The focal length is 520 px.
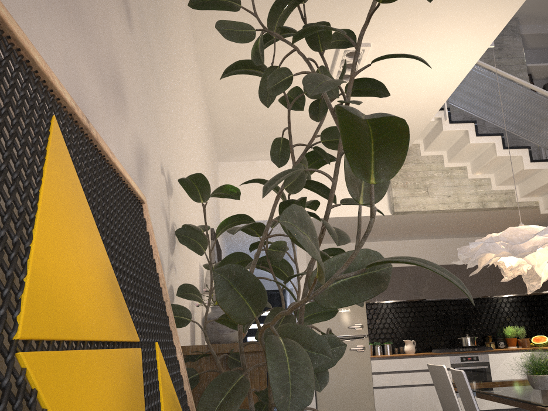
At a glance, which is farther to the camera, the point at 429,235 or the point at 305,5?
the point at 429,235

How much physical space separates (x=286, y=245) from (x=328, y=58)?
118 inches

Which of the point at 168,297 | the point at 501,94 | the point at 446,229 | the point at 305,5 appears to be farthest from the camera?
the point at 446,229

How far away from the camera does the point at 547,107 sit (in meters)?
6.13

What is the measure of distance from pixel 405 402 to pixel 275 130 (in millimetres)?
4418

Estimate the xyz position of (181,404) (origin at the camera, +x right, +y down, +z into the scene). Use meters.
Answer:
(-0.23, 0.49, 1.25)

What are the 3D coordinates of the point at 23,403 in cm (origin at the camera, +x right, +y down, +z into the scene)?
(-40, 32, 81)

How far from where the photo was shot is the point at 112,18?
5.01ft

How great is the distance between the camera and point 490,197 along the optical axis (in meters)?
6.75

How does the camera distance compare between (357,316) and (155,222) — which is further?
(357,316)

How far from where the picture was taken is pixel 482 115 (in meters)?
6.07

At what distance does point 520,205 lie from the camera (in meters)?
6.74

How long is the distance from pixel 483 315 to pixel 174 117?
7226mm

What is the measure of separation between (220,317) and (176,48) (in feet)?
5.15

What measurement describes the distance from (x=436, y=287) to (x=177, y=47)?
6.37 metres

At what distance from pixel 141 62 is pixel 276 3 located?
0.57 meters

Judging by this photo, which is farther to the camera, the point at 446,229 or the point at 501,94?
the point at 446,229

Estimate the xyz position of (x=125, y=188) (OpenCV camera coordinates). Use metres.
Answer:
(-0.37, -0.04, 1.27)

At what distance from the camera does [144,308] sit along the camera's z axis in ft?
3.60

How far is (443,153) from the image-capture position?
6.87 m

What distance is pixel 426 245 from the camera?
8.67 metres

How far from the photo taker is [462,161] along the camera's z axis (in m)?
6.81

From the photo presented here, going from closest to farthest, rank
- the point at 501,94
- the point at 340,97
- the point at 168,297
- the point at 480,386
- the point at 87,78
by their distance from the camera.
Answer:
the point at 87,78 < the point at 168,297 < the point at 480,386 < the point at 340,97 < the point at 501,94
